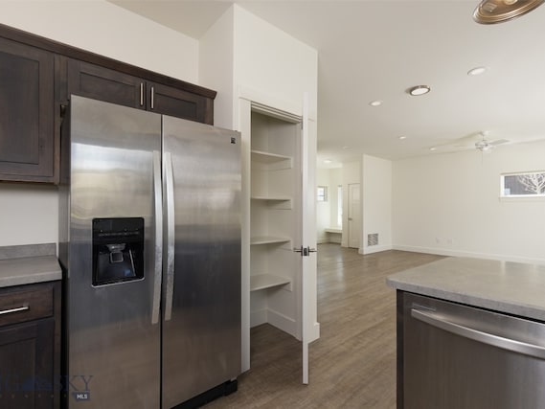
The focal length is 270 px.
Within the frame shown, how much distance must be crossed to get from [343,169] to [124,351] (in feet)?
26.8

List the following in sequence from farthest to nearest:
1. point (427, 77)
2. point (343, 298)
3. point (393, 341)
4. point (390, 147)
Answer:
point (390, 147) > point (343, 298) > point (427, 77) > point (393, 341)

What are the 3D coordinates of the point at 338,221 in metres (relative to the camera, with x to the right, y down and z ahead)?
(2.42, 0.63, 9.82)

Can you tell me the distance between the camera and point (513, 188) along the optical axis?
6.07 meters

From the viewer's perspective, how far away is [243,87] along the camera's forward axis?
83.7 inches

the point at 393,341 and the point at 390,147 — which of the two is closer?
the point at 393,341

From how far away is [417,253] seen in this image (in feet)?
24.3

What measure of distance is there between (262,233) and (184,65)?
1779mm

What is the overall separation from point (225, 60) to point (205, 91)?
294mm

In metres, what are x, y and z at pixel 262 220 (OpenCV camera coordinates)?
(-0.10, 0.18, 2.96)

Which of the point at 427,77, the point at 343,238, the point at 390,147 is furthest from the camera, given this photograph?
the point at 343,238

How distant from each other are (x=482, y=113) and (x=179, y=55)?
14.4 feet

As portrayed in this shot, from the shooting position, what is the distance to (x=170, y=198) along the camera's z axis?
5.02ft

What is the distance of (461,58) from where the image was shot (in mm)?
2662

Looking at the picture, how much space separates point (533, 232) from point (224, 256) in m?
7.27

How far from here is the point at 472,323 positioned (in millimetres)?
973

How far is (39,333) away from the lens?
1.35 metres

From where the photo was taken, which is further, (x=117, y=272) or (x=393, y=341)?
(x=393, y=341)

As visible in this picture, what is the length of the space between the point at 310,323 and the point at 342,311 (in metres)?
0.91

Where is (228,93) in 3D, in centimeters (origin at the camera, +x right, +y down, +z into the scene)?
(-34, -86, 214)

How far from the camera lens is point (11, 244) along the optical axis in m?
1.80

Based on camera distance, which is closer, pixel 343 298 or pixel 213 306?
pixel 213 306

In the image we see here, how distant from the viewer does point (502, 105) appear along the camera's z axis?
3789 mm
